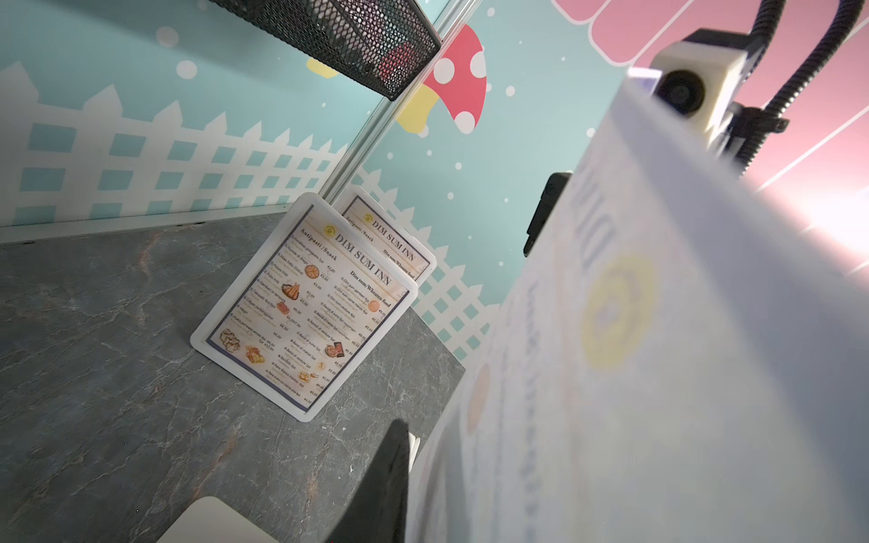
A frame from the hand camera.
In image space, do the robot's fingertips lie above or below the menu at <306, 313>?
Below
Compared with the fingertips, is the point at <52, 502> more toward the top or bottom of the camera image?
Bottom
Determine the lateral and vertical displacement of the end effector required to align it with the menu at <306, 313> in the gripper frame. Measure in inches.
Left by 6.1 in / down by 4.9 in
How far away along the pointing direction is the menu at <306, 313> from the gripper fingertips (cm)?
~23.3 cm
